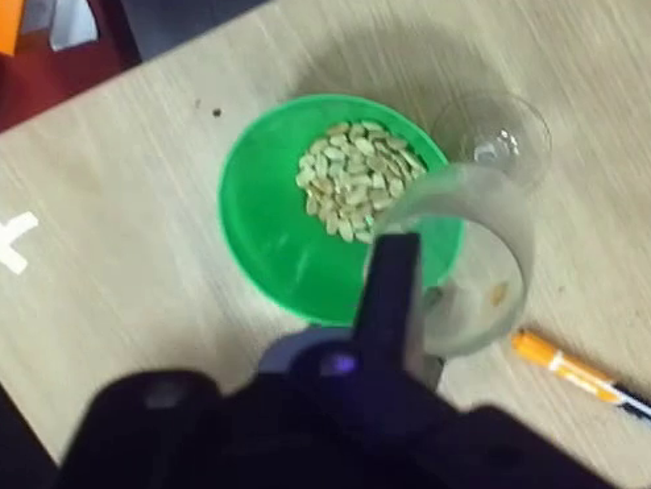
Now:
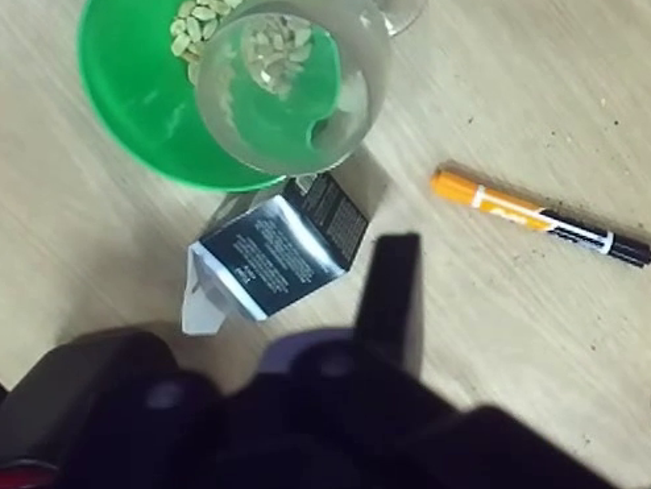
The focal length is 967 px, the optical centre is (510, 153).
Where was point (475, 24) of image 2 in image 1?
[584, 205]
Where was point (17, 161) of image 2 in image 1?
[124, 255]
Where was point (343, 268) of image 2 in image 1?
hidden
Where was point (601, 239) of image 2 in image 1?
out of view
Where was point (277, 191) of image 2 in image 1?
hidden
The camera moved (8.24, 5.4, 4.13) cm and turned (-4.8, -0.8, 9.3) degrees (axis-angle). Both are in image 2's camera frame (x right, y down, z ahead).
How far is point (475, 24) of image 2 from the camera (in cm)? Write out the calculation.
Match in image 1: (584, 205)
Lens distortion: small
With the camera's turn undone = (584, 205) rotated by (4.8, 0.8, -9.3) degrees = (598, 111)
Shift in x = 598 - 475 = 123 px
Pixels from centre = 598 - 510 = 88 px
Depth = (focal length * move right - pixels from centre * move ahead) / shift = (967 * 8.24 - 88 * 4.13) / 123 = (7968.08 - 363.44) / 123 = 7604.64 / 123 = 61.8 cm
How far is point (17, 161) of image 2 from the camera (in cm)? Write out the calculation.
Match in image 1: (124, 255)
Lens distortion: small
With the camera's turn undone = (124, 255) rotated by (4.8, 0.8, -9.3) degrees = (157, 233)
Shift in x = 157 - 17 = 140 px
Pixels from centre = 157 - 510 = -353 px
Depth = (focal length * move right - pixels from centre * move ahead) / shift = (967 * 8.24 - (-353) * 4.13) / 140 = (7968.08 - (-1457.89)) / 140 = 9425.97 / 140 = 67.3 cm
